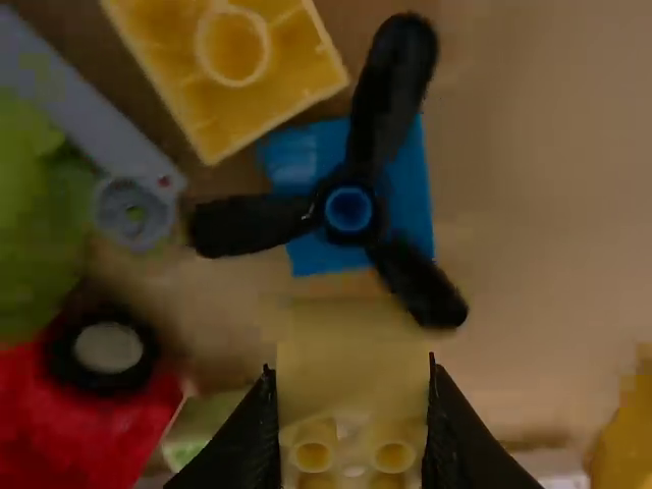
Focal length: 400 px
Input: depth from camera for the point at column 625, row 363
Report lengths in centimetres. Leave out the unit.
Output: 11.4
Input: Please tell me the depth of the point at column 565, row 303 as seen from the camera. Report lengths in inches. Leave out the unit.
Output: 4.3
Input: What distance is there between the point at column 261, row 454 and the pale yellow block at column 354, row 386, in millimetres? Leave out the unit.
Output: 24
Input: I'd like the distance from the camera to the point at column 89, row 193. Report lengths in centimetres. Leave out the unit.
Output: 7.9
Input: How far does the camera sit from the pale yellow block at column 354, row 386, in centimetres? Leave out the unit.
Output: 8.6
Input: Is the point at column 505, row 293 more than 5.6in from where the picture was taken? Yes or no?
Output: No.
